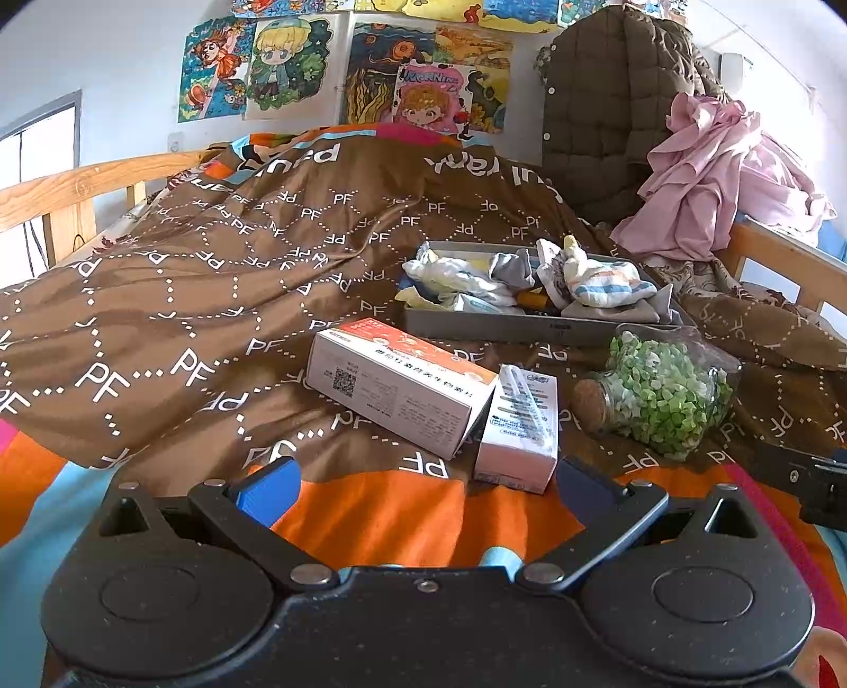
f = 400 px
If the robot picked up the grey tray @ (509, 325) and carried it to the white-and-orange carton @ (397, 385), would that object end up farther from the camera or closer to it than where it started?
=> closer
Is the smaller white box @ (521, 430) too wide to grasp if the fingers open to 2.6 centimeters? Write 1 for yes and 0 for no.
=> 1
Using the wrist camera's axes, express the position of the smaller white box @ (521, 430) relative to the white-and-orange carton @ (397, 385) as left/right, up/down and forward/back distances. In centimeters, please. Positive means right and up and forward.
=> (+8.6, -3.2, +0.1)
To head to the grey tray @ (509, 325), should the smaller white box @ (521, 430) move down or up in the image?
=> up
